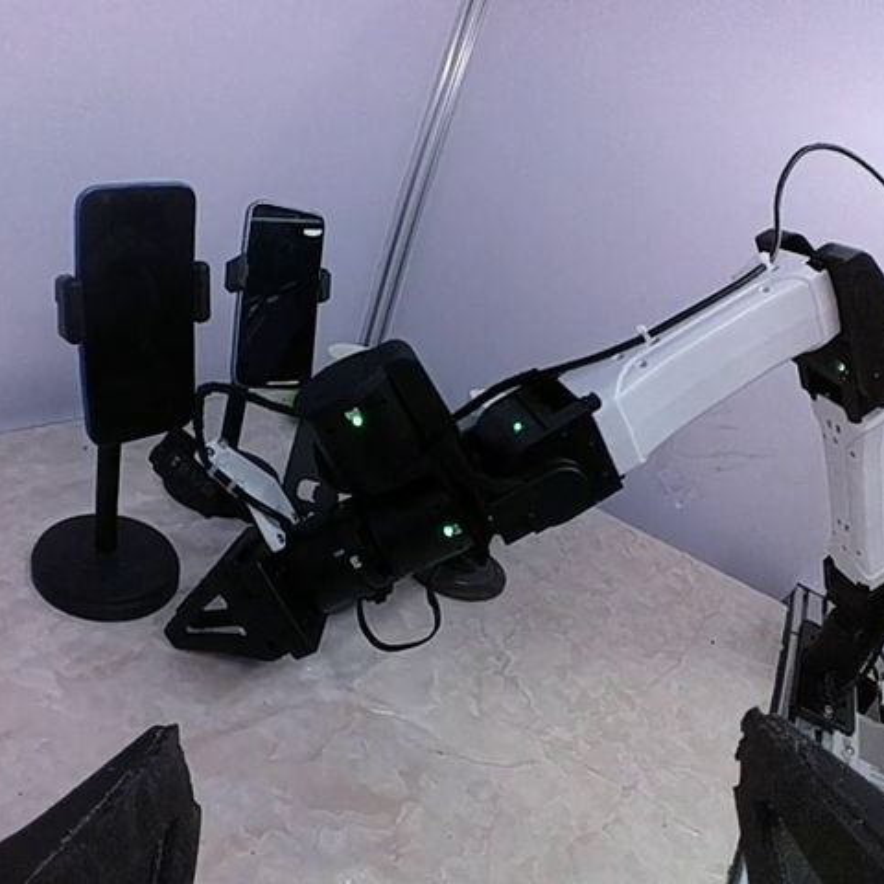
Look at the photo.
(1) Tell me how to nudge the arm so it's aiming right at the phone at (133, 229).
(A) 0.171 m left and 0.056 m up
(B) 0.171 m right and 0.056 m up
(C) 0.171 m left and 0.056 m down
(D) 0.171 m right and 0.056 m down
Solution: A
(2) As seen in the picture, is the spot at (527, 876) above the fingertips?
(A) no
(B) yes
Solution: A
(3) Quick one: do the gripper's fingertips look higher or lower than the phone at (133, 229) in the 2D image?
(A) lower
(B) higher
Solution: A
